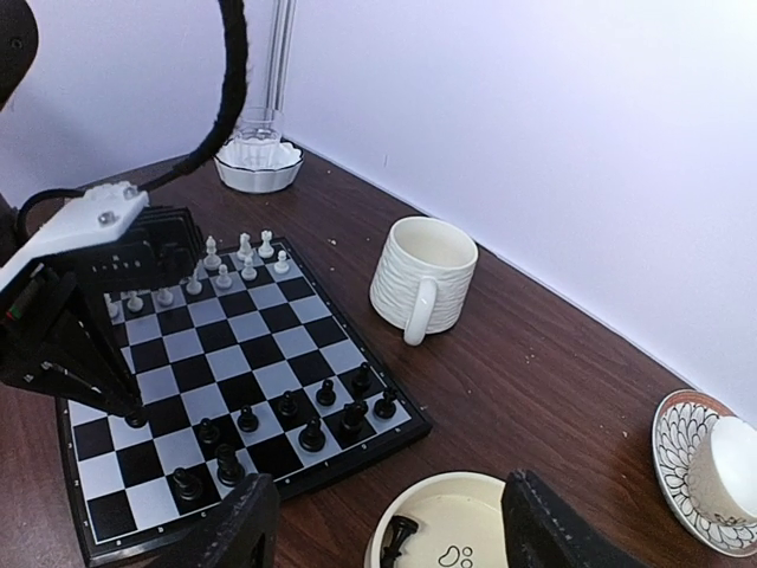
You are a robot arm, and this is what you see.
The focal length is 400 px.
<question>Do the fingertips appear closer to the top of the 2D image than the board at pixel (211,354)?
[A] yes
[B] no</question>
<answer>B</answer>
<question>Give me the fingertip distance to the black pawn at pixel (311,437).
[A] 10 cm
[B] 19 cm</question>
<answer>B</answer>
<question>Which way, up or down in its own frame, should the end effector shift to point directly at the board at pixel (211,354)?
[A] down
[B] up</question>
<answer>A</answer>
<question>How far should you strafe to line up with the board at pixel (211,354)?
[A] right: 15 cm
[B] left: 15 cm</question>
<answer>B</answer>
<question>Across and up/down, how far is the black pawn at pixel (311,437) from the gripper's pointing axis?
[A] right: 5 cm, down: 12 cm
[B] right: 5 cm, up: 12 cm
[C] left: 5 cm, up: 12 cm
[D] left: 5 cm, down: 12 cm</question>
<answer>D</answer>
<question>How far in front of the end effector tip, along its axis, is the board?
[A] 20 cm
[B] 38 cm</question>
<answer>A</answer>
